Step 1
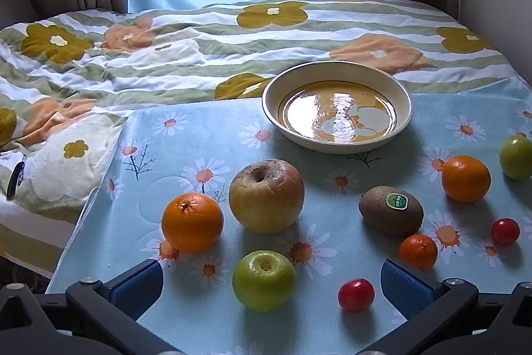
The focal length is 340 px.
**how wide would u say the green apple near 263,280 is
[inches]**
I'd say 2.0 inches.

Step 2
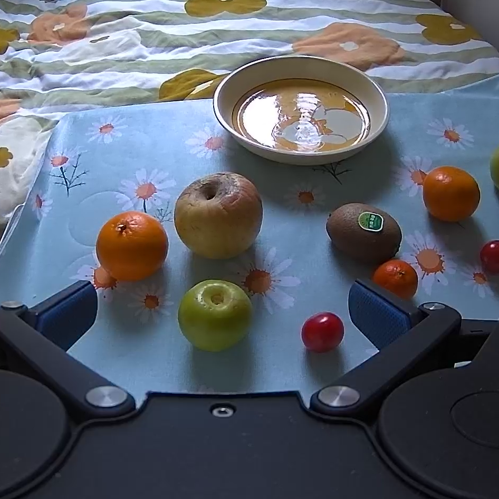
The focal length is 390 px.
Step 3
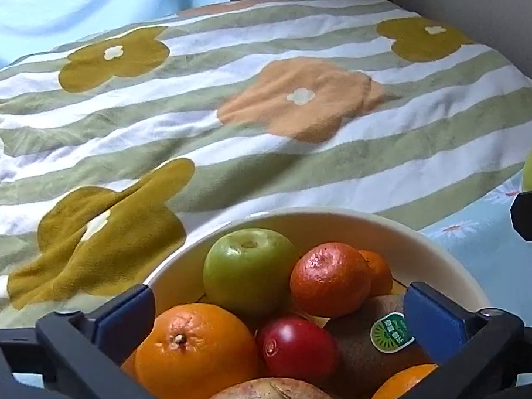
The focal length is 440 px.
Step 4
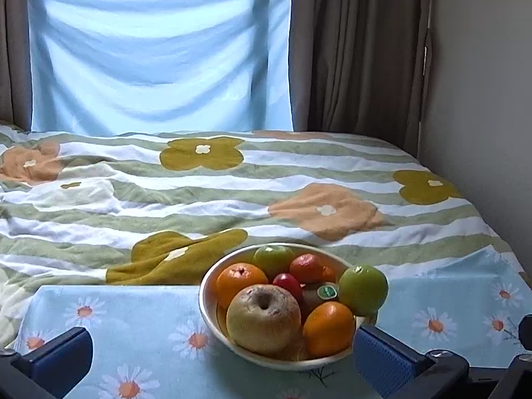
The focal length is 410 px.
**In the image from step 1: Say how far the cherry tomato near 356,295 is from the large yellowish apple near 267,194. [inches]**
Roughly 4.5 inches.

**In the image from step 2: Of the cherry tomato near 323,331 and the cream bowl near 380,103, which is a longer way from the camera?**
I'd go with the cream bowl.

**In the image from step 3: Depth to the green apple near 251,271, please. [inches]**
The green apple near 251,271 sits about 8.5 inches away.

